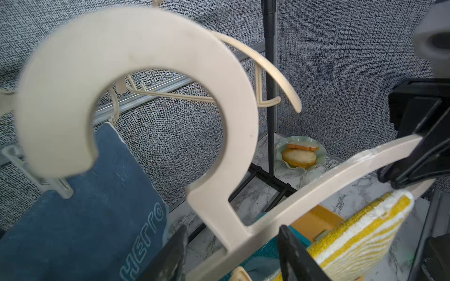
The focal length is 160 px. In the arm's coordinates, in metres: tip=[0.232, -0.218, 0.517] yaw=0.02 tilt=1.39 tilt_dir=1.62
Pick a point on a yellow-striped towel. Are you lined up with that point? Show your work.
Yellow-striped towel: pixel (355, 245)
Going straight down, the gripper lands at: (230, 231)
Gap right in the image ~ 0.099 m
Gap up in the image ~ 0.012 m (as if seen from straight overhead; perspective puts the point's pixel below the landing spot)
Image right, in the arm's axes = (cos(yaw), sin(yaw)) = (cos(0.02), sin(0.02)) = (1.000, 0.020)
Image up, in the arm's axes = (-sin(yaw), cos(yaw)) = (-0.020, 1.000)
Move = gap right * image right + gap up * image up = 0.099 * (1.000, 0.020) + 0.012 * (-0.020, 1.000) = (0.099, 0.014) m
Goal = tip + move = (0.232, -0.218) + (0.099, 0.014) = (0.331, -0.204) m
Distance to move = sqrt(0.099**2 + 0.014**2) = 0.100 m
Lined up (within 0.02 m)? 0.100 >= 0.02, so no
